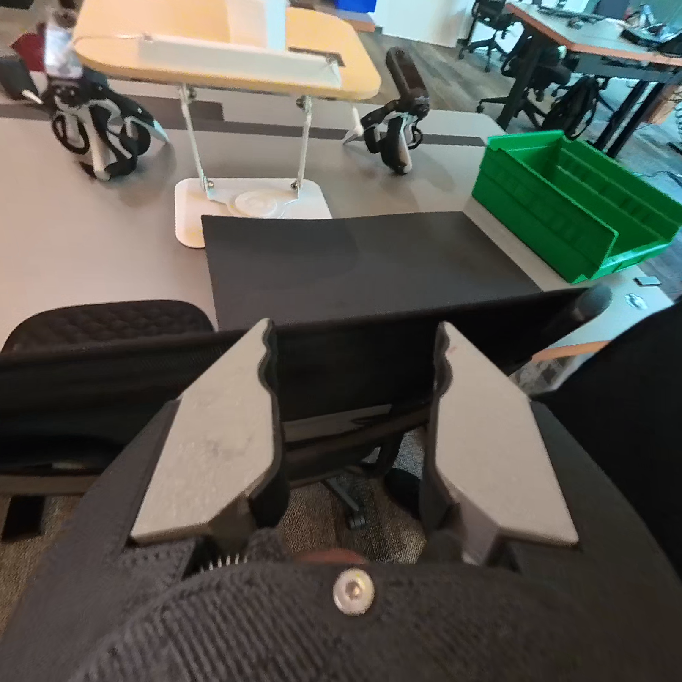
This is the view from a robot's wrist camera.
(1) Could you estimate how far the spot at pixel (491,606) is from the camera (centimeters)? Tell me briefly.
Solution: Approximately 4.6 cm.
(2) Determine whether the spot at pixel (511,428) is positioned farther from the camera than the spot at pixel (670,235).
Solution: no
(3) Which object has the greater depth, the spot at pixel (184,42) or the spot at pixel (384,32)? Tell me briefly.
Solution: The more distant is the spot at pixel (384,32).
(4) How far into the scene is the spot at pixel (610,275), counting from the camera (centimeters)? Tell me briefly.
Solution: Approximately 57.3 cm.
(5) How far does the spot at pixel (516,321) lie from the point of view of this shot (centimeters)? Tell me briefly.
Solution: About 22.0 cm.
